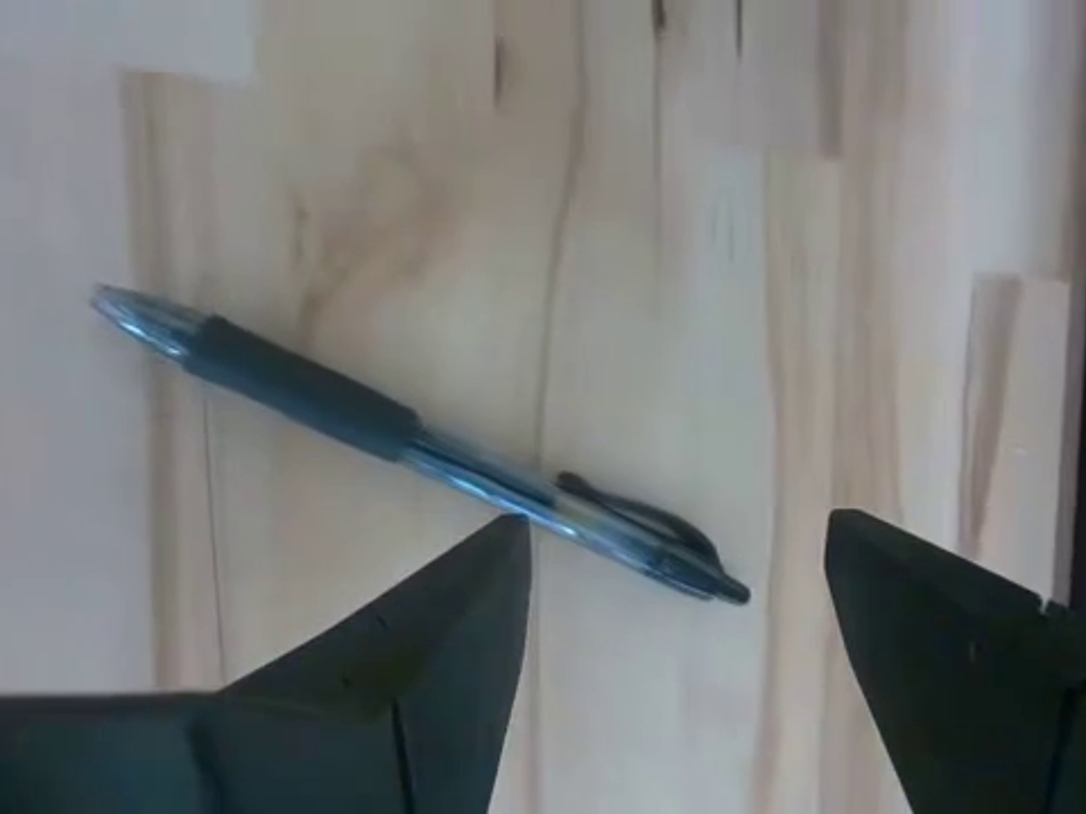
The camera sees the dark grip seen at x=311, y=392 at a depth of 13 cm.
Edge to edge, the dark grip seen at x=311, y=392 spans 1 cm.
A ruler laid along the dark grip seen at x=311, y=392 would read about 4 cm.
